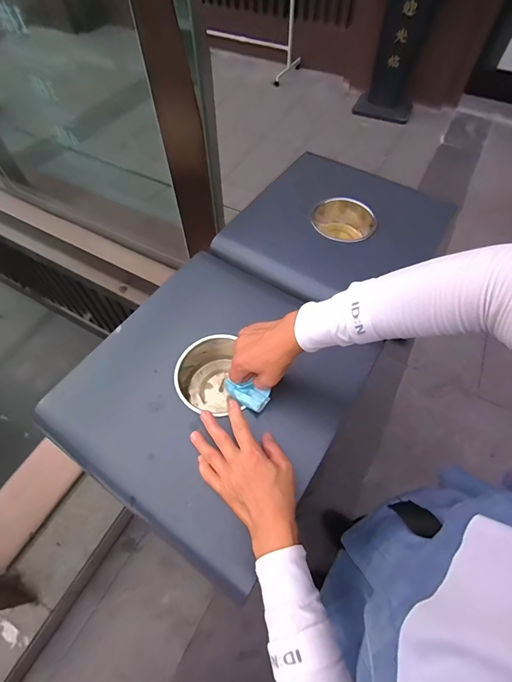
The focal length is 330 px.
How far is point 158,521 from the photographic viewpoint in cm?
40.1

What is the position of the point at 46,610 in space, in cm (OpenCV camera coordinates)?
(-59.6, 76.6, 96.3)

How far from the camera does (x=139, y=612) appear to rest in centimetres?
105.5

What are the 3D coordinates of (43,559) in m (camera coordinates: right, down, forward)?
(-0.630, 0.646, 0.998)

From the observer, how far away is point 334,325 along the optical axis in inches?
13.30

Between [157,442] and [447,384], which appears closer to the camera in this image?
[157,442]

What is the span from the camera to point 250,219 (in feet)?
2.136

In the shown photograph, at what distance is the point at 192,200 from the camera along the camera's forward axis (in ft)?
2.938

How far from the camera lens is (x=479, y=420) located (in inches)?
50.20

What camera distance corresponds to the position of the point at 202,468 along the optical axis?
402 millimetres

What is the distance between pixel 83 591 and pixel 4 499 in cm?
38.0

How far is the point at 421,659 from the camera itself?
172 millimetres

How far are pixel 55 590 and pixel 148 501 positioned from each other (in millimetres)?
908

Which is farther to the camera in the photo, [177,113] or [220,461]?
[177,113]

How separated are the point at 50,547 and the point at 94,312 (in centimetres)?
155.3

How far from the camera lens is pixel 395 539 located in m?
0.383

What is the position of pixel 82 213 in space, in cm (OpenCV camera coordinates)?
(-89.2, -65.9, 170.4)

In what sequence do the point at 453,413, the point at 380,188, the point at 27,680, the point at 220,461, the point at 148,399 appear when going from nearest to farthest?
the point at 220,461 → the point at 148,399 → the point at 380,188 → the point at 27,680 → the point at 453,413

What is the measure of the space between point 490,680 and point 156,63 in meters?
0.910

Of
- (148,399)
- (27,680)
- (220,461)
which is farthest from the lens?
(27,680)

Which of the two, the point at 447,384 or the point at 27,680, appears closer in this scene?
the point at 27,680

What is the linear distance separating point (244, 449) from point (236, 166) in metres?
2.002

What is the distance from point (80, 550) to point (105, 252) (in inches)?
49.34
